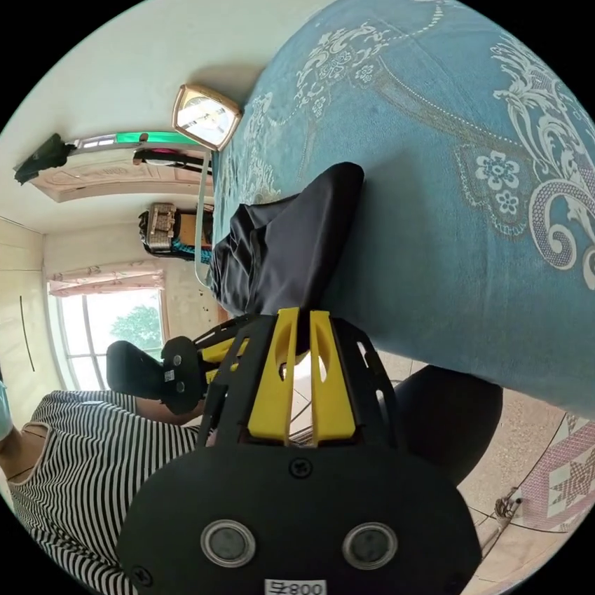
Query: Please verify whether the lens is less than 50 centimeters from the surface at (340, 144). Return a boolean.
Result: true
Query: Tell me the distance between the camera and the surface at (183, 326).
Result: ~335.7 centimeters
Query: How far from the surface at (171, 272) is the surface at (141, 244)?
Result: ~75.6 centimeters
